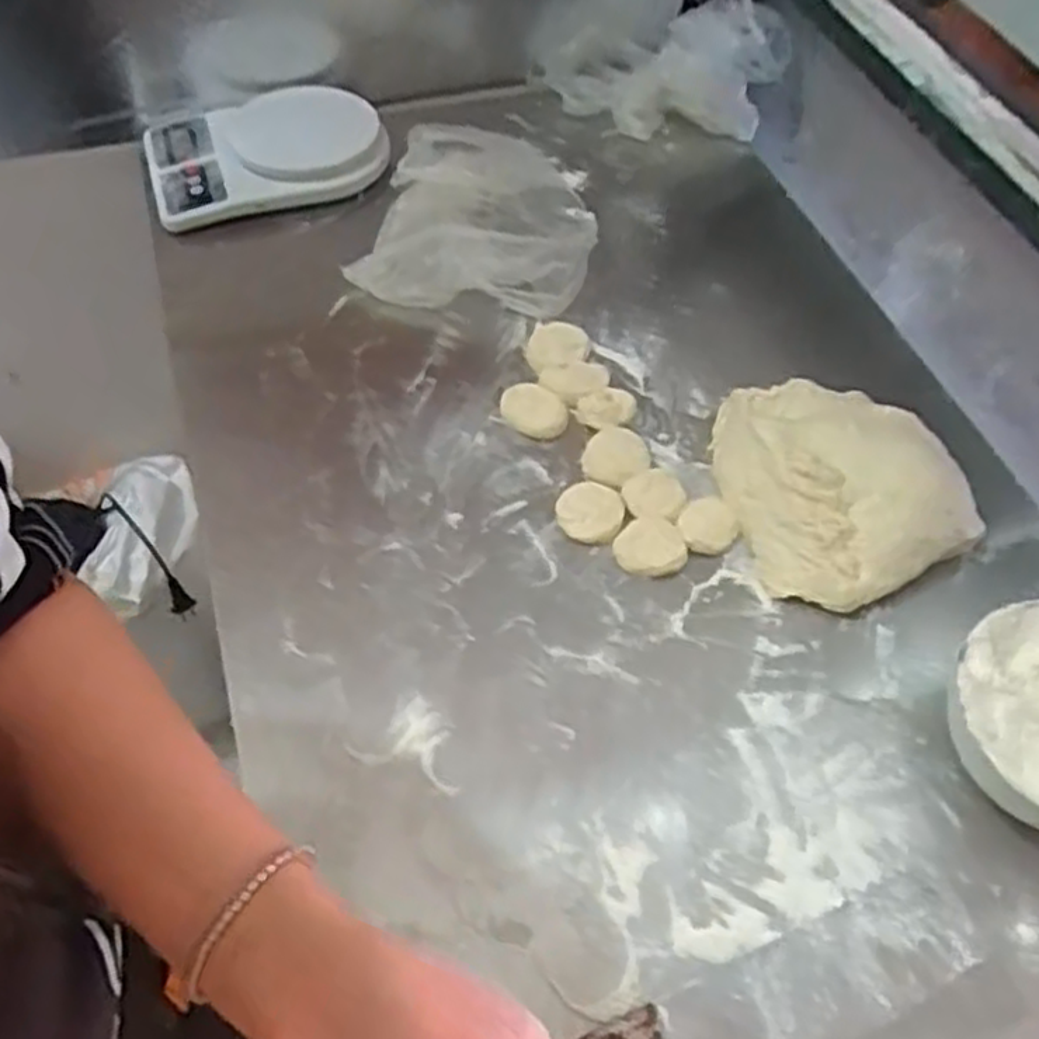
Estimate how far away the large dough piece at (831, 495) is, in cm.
67.5
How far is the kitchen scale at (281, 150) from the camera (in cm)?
89.0
